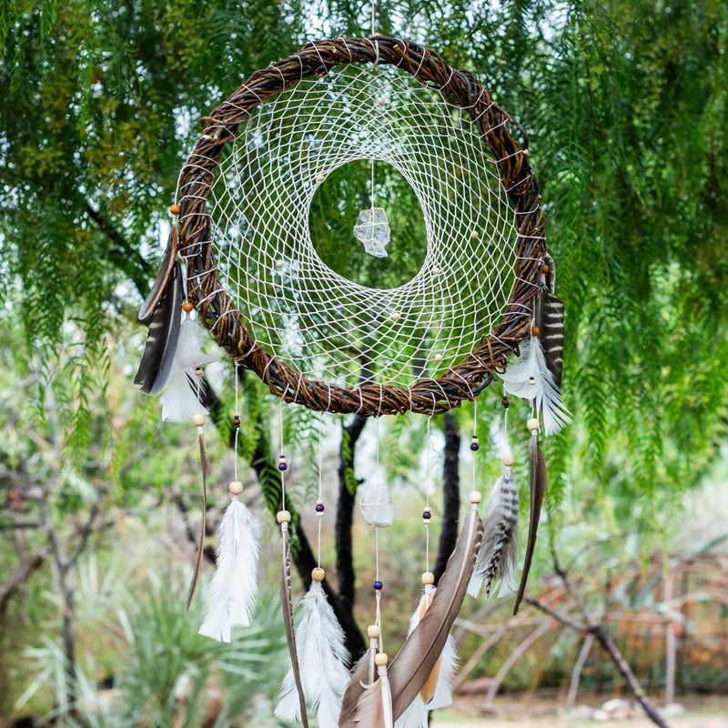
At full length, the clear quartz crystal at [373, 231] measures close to 4.8 centimetres.
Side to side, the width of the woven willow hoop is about 32.2 centimetres.
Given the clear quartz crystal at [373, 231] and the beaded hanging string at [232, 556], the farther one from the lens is the clear quartz crystal.
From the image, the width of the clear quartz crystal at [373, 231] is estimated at 3.4 centimetres.
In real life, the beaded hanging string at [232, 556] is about 23.0 centimetres long.
